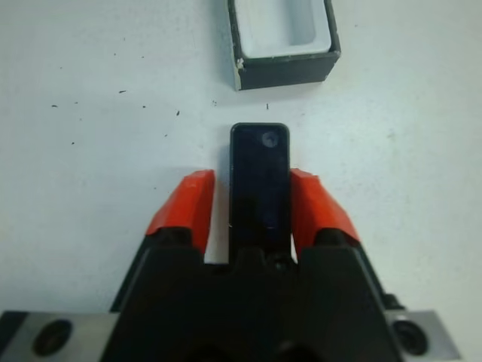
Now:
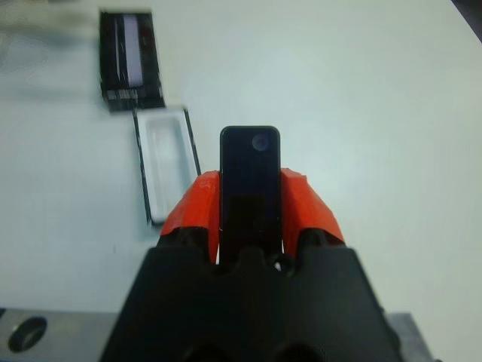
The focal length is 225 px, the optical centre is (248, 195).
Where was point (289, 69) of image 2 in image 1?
out of view
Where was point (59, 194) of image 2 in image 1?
[94, 26]
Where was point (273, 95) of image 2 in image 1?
out of view
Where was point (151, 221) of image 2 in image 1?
[241, 63]
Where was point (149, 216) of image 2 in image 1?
[239, 55]
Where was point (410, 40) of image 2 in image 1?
out of view
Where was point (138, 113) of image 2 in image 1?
out of view
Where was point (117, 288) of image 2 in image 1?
[182, 176]
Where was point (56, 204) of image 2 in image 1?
[90, 39]
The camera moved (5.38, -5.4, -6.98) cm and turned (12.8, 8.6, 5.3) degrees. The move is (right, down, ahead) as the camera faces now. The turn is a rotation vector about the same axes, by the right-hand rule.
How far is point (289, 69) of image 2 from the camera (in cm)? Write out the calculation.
Same point in image 1: out of view, so can't triangulate
Depth ≈ 28.0 cm
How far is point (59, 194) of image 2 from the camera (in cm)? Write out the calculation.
Same point in image 1: (94, 26)
Lens distortion: small
With the camera's turn undone = (94, 26) rotated by (-12.8, -8.6, -5.3) degrees = (50, 95)
Parallax in y = 95 − 194 = -99 px
Pixels from centre = 95 − 195 = -100 px
Depth = (focal length × move down − pixels from centre × move ahead) ÷ parallax = (225 × (-5.4) − (-100) × (-6.98)) ÷ (-99) = (-1215 − 698) ÷ (-99) = -1913 ÷ (-99) = 19.3 cm
